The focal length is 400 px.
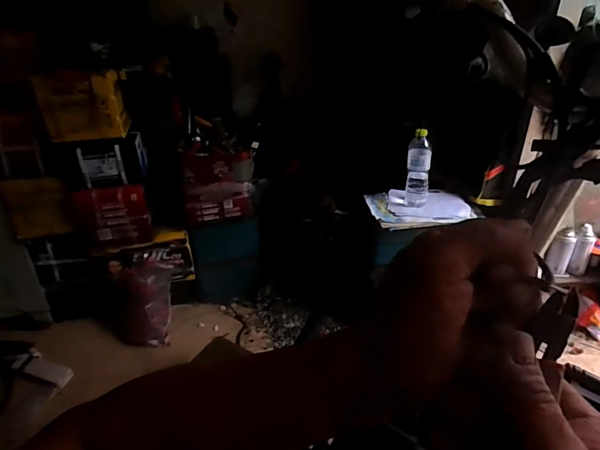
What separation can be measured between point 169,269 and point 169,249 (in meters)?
0.070

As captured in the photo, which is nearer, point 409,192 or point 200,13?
point 409,192

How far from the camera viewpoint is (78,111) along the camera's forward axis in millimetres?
1116

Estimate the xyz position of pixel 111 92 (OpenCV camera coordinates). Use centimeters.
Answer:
(-52.7, -37.1, 108.7)

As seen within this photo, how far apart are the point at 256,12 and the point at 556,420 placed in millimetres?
1641

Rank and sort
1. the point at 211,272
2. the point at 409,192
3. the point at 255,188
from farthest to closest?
the point at 255,188 → the point at 211,272 → the point at 409,192

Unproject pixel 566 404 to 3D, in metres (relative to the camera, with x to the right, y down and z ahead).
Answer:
(0.141, 0.094, 0.214)

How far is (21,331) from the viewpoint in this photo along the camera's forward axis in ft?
4.136

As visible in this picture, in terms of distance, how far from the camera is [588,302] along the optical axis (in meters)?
1.281

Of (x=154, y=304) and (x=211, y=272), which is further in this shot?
(x=211, y=272)

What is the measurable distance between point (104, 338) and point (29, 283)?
1.260 feet

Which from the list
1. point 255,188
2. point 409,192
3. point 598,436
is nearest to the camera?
point 598,436

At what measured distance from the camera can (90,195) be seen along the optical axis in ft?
3.723

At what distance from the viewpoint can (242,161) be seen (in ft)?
3.918

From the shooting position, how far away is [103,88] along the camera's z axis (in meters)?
1.057

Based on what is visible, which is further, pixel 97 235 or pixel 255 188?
pixel 255 188

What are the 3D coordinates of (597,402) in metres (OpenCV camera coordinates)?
(0.242, 0.144, 0.330)

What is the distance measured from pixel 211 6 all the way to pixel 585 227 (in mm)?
1506

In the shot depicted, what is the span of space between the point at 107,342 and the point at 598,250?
172.2 cm

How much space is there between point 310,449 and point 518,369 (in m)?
0.345

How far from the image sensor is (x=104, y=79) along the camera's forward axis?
1.049 m

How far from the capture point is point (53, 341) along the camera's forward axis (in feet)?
4.408

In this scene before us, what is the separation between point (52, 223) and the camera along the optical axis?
3.775 ft
